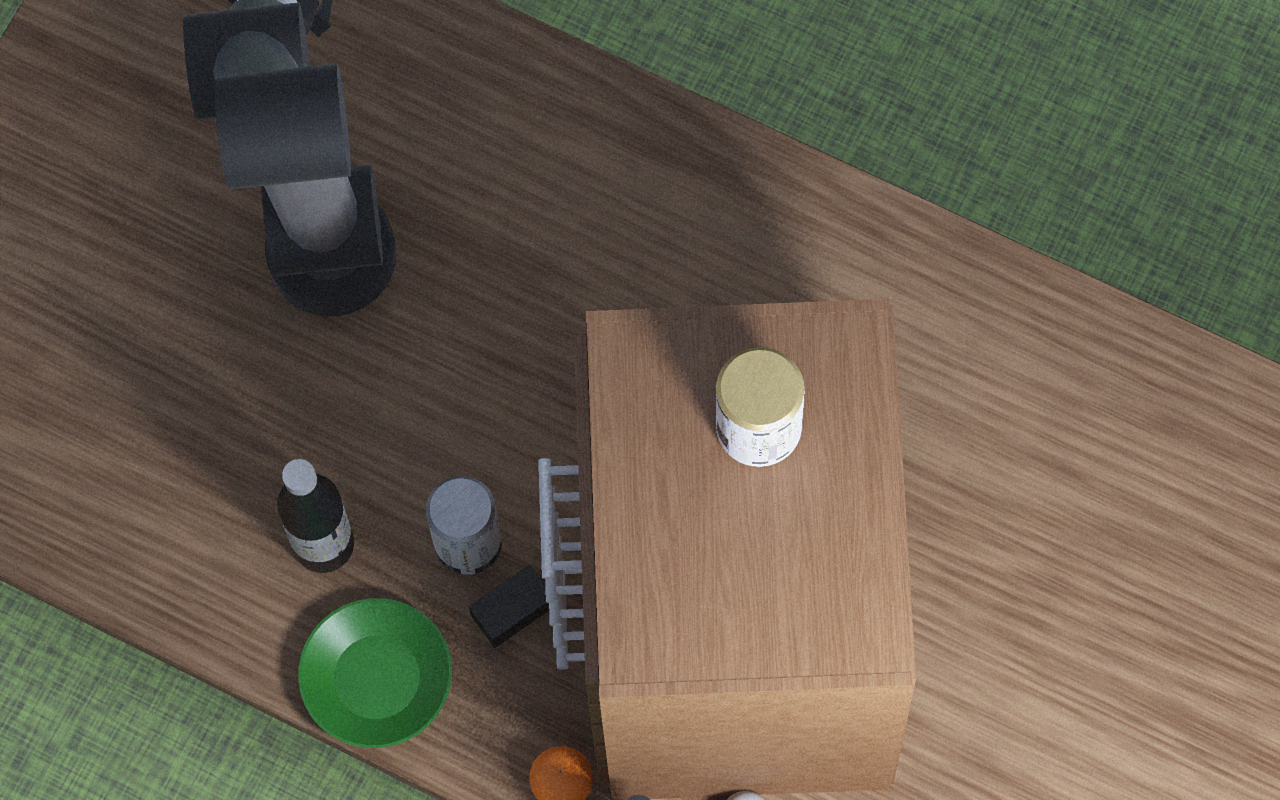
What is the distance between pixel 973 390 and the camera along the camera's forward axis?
145.93 inches

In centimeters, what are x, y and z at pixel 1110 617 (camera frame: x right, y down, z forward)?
(45.3, 21.0, 363.3)

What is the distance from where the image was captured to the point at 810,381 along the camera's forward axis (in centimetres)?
327.1

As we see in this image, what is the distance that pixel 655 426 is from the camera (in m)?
3.261

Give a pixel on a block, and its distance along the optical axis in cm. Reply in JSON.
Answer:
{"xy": [510, 606], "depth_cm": 361.3}

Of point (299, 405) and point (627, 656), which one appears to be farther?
point (299, 405)

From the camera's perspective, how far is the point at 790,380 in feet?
10.353

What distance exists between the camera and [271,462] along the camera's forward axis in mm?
3697

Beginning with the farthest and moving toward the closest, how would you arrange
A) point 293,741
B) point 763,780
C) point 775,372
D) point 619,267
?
1. point 293,741
2. point 619,267
3. point 763,780
4. point 775,372

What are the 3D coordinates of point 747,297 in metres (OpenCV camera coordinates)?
(0.107, -0.102, 3.741)

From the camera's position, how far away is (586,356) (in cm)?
329.5

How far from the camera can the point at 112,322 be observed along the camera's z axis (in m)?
3.745

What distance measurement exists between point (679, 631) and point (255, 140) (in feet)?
1.814

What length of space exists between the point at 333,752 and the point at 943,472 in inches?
37.20

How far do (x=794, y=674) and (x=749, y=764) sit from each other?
0.287 m

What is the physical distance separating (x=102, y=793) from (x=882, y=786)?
1.100 metres

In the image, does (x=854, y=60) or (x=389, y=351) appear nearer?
(x=389, y=351)

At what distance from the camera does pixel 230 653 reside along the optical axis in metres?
3.638
